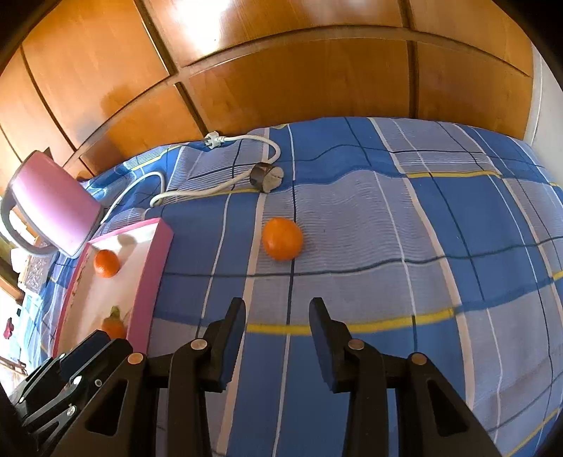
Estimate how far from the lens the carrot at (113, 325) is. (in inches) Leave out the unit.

6.3

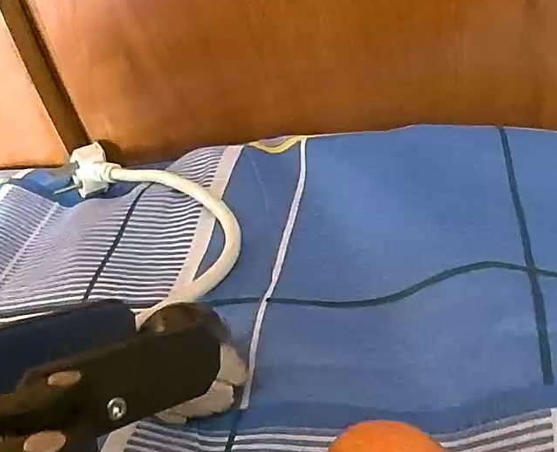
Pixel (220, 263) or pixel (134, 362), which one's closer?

pixel (134, 362)

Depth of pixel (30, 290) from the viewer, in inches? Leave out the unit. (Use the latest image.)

9.0

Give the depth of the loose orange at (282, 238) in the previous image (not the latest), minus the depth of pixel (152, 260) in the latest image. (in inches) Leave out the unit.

-1.8

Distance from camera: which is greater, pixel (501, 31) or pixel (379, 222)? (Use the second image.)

pixel (501, 31)

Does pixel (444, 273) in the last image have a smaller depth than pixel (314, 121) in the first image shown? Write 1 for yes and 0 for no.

1

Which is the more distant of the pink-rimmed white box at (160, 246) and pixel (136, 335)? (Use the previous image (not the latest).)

pink-rimmed white box at (160, 246)

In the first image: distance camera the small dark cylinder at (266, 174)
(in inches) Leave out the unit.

8.7

